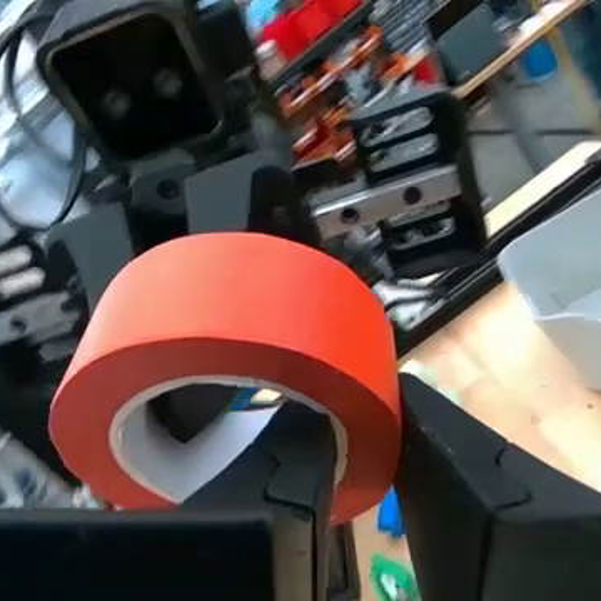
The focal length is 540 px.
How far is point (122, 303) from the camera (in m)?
0.090
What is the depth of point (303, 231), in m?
0.164
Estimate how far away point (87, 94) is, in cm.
17.6
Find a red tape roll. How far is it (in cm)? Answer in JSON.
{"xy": [239, 309], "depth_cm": 8.1}
